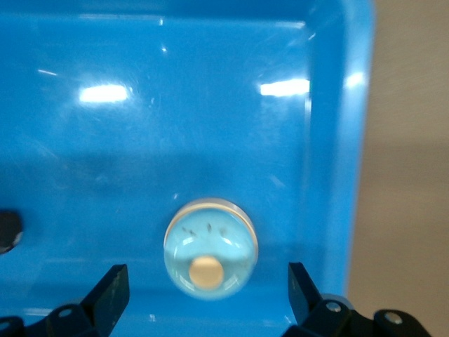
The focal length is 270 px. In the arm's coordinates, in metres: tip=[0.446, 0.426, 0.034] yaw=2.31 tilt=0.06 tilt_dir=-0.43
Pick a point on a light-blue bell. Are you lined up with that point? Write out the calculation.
Light-blue bell: pixel (211, 248)
Spot straight below the gripper: (208, 268)
Offset right in the picture ≈ 0.002 m
Offset up in the picture ≈ 0.011 m
Picture right, in the arm's axes = (cos(yaw), sin(yaw)) = (cos(2.31), sin(2.31)) = (-0.674, 0.739)
Picture up, in the arm's axes = (-sin(yaw), cos(yaw)) = (-0.739, -0.674)
Move = offset right · picture right + offset up · picture up = 0.002 · (-0.674, 0.739) + 0.011 · (-0.739, -0.674) = (-0.009, -0.006) m
Goal = tip + move = (0.446, 0.426) + (-0.009, -0.006) = (0.437, 0.420) m
Distance to move = √((-0.009)² + (-0.006)²) = 0.011 m
Lined up (within 0.02 m)? 0.011 < 0.02, so yes
